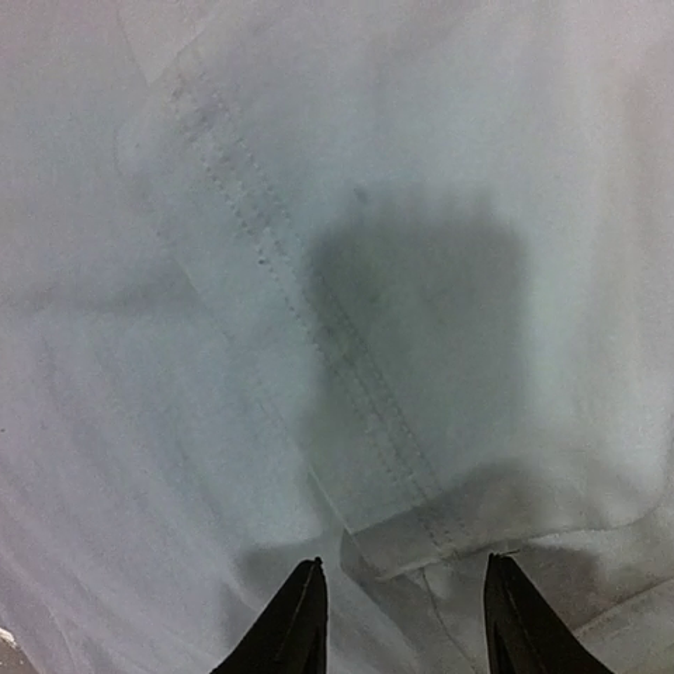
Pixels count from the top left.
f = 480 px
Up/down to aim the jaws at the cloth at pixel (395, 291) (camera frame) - Up.
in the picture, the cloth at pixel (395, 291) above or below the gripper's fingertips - Above.
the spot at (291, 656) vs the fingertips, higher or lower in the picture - Lower.
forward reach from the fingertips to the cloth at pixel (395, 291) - 2 centimeters.
